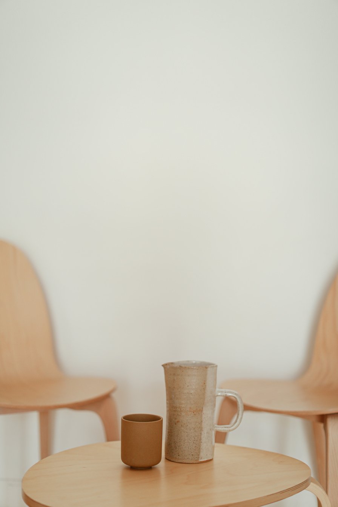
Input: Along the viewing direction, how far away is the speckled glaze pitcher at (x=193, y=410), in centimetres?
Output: 148.2 cm.
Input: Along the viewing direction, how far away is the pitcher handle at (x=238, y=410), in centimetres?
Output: 156.0 cm.
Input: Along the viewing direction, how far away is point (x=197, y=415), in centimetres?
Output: 148.3 cm.
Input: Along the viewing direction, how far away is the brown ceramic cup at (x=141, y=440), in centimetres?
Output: 143.3 cm.
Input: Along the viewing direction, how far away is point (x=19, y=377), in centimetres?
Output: 231.3 cm.
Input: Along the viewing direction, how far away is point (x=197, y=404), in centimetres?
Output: 148.4 cm.
